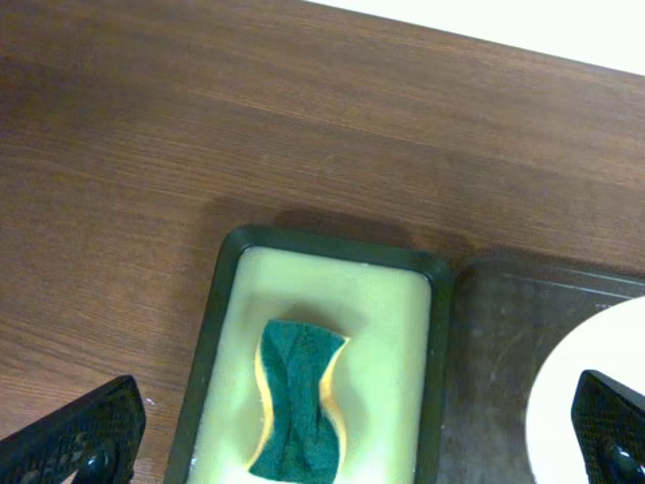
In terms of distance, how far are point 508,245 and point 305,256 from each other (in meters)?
0.192

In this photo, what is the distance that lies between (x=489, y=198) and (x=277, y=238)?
0.686ft

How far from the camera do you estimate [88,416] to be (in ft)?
0.264

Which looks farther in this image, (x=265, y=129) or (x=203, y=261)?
(x=265, y=129)

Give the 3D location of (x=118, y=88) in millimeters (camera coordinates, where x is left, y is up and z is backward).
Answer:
(202, 153, -452)

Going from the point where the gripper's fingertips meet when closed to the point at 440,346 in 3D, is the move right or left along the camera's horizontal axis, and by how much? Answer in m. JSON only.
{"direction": "right", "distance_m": 0.091}

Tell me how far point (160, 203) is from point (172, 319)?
108mm

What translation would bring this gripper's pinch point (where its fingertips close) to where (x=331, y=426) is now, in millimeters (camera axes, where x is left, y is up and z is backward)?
(1, -102, -227)

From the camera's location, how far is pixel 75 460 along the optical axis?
0.078 metres

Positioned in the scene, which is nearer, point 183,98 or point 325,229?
point 325,229

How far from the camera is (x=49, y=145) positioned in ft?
1.416

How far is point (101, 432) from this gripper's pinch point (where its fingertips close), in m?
0.050

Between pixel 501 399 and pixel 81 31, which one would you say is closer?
pixel 501 399

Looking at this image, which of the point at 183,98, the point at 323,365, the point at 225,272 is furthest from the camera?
the point at 183,98

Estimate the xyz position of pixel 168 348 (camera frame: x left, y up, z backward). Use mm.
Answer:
(126, -88, -372)

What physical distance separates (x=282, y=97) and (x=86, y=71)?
0.647 feet

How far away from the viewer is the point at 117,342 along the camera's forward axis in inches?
14.72

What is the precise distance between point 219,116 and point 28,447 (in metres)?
0.409

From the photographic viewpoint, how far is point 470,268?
1.284 feet

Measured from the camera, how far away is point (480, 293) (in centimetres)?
38.4

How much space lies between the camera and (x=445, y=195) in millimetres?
417

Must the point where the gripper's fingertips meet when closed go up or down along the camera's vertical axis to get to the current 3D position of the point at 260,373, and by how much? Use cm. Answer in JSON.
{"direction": "down", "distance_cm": 7.1}

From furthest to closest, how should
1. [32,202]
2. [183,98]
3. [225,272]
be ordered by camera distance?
1. [183,98]
2. [32,202]
3. [225,272]

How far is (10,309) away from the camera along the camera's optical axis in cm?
38.3

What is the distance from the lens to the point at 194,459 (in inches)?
13.47

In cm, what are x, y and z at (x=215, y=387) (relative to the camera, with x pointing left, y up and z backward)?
(8.5, -11.7, -35.8)

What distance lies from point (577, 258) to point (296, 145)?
293 millimetres
